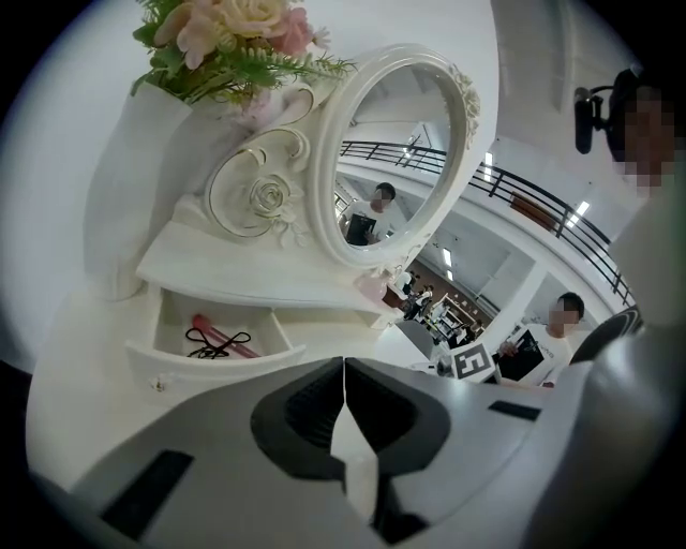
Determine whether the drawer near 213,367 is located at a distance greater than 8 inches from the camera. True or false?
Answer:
False
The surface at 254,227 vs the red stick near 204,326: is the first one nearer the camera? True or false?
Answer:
False
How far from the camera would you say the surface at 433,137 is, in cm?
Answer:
293.9 centimetres
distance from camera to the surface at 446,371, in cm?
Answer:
21.8 centimetres
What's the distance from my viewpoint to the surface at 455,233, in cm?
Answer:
302.9 centimetres
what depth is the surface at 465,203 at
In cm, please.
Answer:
213.1 centimetres
